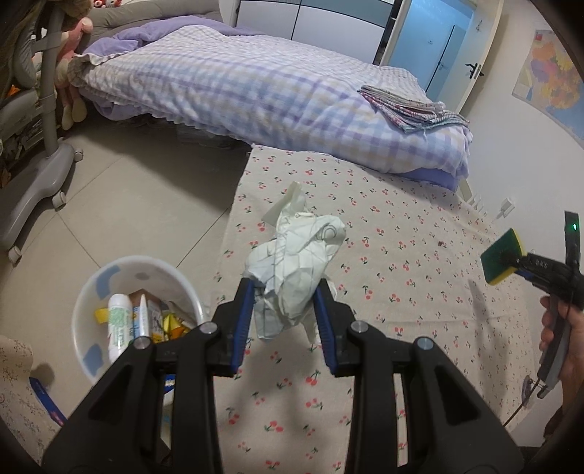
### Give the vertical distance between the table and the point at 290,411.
It's 0.000 meters up.

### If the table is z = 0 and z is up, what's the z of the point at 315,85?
It's 0.098 meters up.

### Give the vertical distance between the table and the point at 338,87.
Its height is 0.108 meters.

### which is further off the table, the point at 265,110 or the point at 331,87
It's the point at 331,87.

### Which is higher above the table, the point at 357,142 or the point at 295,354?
The point at 357,142 is higher.

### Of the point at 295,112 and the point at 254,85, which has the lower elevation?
The point at 295,112 is lower.

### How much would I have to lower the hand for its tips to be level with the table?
I'd estimate 0.107 meters.

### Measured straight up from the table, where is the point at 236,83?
It's 0.060 meters up.

